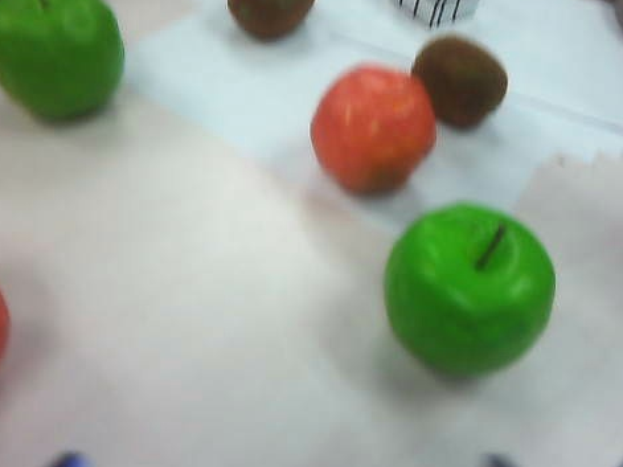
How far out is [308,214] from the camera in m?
0.367

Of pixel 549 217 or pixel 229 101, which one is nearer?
pixel 549 217

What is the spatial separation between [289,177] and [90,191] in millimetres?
118

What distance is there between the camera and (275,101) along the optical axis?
17.10 inches

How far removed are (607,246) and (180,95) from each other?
30.5 cm

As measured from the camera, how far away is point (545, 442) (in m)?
0.291

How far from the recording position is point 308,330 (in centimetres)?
31.6

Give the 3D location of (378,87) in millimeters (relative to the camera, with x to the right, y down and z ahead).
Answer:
(39, -84, 342)

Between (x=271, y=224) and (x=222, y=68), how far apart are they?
0.511 ft

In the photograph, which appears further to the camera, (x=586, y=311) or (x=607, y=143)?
(x=607, y=143)

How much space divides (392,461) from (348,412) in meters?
0.030

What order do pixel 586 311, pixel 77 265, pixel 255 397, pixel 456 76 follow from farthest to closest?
pixel 456 76
pixel 586 311
pixel 77 265
pixel 255 397

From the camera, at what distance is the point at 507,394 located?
305 millimetres

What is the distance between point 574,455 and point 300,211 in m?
0.198

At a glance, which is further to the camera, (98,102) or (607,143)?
(607,143)

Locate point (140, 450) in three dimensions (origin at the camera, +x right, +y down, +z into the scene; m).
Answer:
(-0.074, 0.094, 0.268)

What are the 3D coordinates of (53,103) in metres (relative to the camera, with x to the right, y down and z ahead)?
(-0.154, -0.078, 0.367)

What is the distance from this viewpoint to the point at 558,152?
0.439m

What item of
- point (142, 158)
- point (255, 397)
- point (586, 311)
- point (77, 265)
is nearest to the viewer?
point (255, 397)

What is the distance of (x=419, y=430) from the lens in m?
0.287

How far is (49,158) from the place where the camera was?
1.218 ft

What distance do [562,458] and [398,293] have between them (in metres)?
0.113

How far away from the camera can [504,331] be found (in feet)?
0.857
